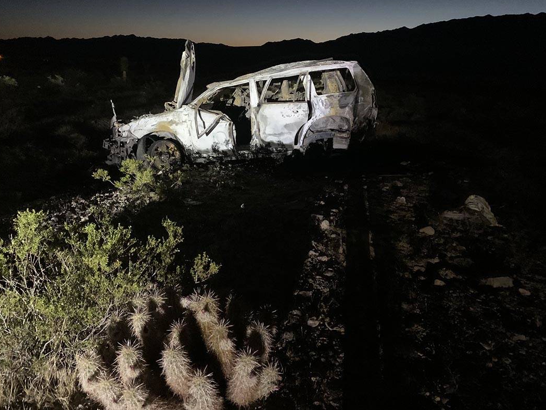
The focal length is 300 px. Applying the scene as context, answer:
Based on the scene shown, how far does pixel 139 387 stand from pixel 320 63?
226 inches

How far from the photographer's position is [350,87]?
6.00 m

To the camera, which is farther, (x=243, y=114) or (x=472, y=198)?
(x=243, y=114)

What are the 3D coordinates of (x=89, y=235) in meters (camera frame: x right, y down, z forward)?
(-1.55, 0.26, 2.49)

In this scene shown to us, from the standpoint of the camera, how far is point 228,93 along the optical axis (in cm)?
752

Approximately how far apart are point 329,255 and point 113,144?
16.0 feet

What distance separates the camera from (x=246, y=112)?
707 cm

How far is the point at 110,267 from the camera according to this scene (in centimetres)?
246

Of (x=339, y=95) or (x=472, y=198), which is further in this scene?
(x=339, y=95)

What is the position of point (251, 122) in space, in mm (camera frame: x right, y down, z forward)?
(-431, -1622, 5842)

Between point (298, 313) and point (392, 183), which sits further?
point (392, 183)

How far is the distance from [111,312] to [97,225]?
1.89 metres

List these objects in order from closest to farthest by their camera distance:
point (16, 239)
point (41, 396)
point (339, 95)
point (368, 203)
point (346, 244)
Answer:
point (41, 396), point (16, 239), point (346, 244), point (368, 203), point (339, 95)

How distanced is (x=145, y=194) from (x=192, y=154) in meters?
1.36

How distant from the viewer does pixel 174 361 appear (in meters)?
1.82

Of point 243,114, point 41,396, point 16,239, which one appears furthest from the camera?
point 243,114

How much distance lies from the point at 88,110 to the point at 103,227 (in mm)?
10965

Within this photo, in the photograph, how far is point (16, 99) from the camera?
1192cm

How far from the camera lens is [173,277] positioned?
2.95 m

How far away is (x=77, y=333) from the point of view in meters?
2.32

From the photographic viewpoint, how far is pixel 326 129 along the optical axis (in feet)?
19.2

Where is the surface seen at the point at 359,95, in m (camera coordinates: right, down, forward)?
(1.67, -2.12, 5.82)

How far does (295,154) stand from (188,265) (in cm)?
352
